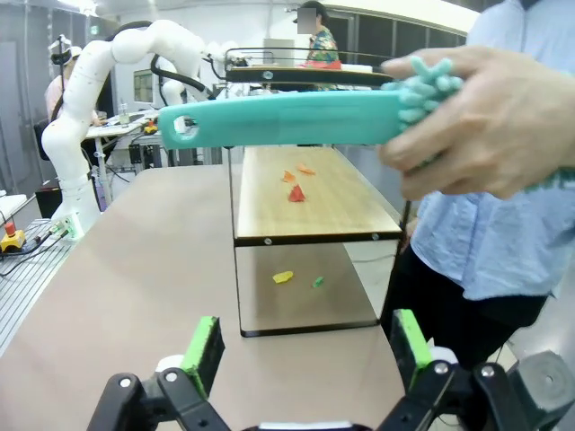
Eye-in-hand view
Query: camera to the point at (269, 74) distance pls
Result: 283 millimetres
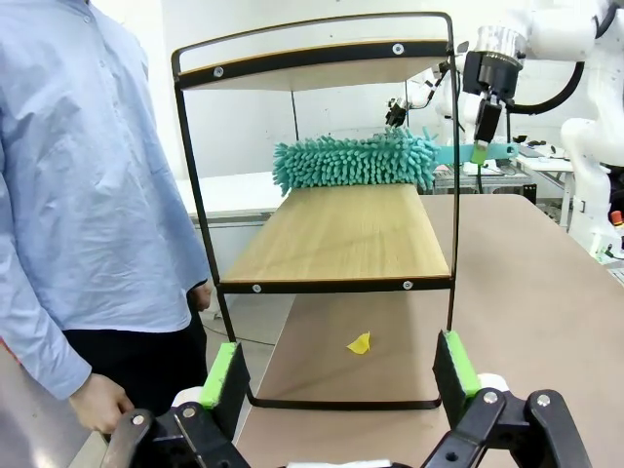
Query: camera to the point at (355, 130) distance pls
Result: 3467 millimetres
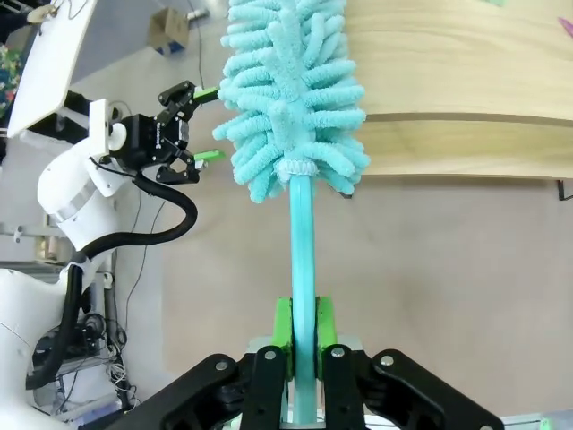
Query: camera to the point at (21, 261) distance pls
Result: 2114 millimetres
